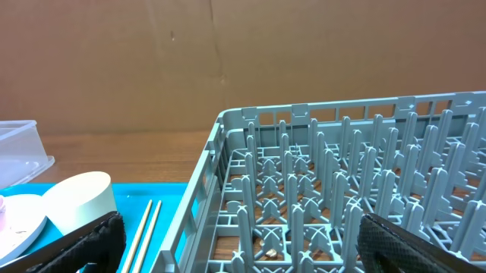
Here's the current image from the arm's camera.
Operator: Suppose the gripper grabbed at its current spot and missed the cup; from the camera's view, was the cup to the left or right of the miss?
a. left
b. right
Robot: a.
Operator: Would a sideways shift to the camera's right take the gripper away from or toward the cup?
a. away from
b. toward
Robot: a.
